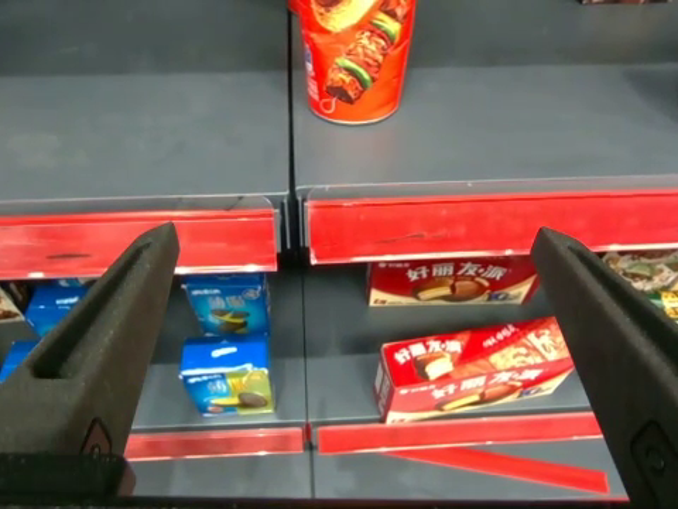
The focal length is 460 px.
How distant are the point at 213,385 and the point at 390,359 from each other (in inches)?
7.66

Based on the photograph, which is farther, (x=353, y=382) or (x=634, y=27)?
(x=353, y=382)

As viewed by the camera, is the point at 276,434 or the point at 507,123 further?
the point at 276,434

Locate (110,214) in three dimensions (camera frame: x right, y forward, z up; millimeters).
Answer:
(-140, 282, 25)

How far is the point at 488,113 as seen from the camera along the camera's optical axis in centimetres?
36.4

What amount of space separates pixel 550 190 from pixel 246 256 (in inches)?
8.48

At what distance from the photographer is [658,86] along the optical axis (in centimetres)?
38.5

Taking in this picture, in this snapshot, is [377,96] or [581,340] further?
[377,96]

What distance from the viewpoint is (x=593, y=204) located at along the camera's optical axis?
0.328 m

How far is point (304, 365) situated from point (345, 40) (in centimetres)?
41.8

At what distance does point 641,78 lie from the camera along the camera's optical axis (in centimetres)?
39.3

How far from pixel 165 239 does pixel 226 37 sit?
349 millimetres

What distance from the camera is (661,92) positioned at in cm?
38.1

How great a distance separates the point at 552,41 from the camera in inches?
16.77

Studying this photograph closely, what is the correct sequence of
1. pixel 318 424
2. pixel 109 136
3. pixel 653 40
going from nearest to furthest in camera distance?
1. pixel 109 136
2. pixel 653 40
3. pixel 318 424

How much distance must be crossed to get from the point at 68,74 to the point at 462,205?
12.78 inches

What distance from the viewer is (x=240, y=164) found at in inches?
12.41

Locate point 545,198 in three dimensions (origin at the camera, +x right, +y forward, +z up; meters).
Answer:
(0.144, 0.325, 0.039)

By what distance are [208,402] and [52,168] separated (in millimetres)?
323

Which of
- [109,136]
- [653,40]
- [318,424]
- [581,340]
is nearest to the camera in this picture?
[581,340]

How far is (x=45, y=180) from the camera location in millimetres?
295

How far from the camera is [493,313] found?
645 millimetres

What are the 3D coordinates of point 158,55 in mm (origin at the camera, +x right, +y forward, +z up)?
(-151, 385, 167)
